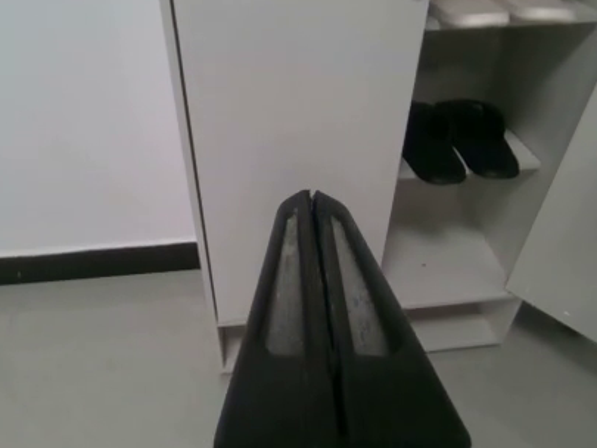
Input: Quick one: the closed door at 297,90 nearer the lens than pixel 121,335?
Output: yes
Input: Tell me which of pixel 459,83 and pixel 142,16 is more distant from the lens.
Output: pixel 459,83
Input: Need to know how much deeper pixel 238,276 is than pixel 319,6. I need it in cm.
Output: 18.7 centimeters
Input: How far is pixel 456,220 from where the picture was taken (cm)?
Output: 85.8 centimeters
